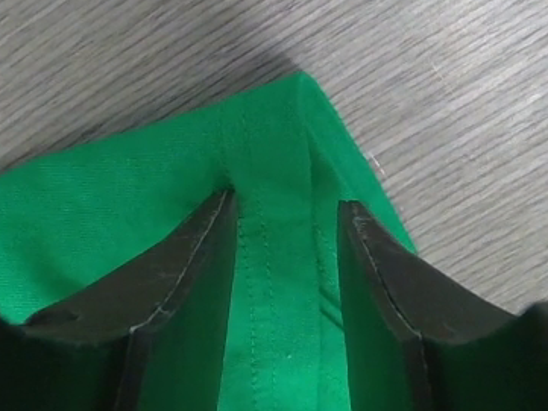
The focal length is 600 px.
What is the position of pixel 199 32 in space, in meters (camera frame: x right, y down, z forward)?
(-0.018, -0.042, 0.143)

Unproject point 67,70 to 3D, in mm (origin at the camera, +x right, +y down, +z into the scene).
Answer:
(-51, -34, 146)

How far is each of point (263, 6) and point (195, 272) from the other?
7.4 cm

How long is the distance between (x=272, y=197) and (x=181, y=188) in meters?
0.023

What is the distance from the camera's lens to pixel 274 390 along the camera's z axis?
0.178m

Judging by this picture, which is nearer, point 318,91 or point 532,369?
point 532,369

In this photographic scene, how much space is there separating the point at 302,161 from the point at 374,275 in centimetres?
5.8

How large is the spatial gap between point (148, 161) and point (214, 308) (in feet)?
0.175

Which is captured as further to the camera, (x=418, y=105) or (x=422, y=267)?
(x=418, y=105)

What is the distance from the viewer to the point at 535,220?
0.552 ft

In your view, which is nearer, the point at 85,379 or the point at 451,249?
the point at 85,379

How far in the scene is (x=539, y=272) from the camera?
0.577ft

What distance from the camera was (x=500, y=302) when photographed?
18.0 centimetres

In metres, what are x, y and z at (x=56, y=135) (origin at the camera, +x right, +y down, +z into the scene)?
(-0.056, -0.018, 0.153)

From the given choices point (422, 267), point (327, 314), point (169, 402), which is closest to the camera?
point (169, 402)

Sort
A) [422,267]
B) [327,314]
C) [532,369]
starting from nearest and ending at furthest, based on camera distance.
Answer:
[532,369]
[422,267]
[327,314]

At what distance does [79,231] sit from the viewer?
0.156 m

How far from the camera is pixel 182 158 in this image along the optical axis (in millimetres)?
148

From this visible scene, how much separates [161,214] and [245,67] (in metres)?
0.043

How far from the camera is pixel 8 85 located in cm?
14.7

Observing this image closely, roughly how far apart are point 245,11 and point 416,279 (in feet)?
0.266

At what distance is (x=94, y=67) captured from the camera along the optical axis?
0.146m

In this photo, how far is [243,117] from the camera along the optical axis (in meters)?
0.144
